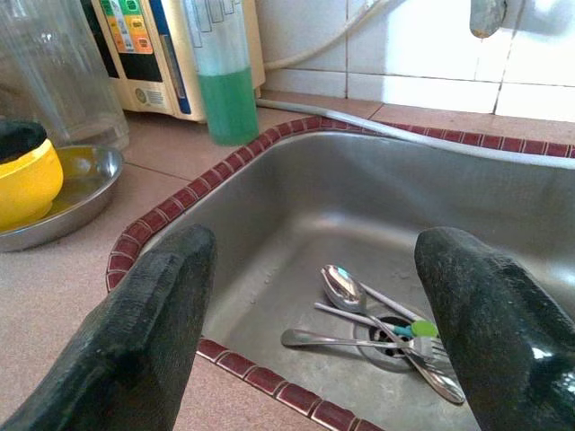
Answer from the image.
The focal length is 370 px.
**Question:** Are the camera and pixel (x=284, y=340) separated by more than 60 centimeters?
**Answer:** no

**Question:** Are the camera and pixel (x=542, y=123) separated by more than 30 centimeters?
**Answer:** yes

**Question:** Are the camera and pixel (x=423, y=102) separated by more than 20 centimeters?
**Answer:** yes

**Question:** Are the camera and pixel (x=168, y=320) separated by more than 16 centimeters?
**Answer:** no

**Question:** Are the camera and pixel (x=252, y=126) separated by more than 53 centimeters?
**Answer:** no

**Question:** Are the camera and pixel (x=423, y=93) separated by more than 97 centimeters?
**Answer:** no

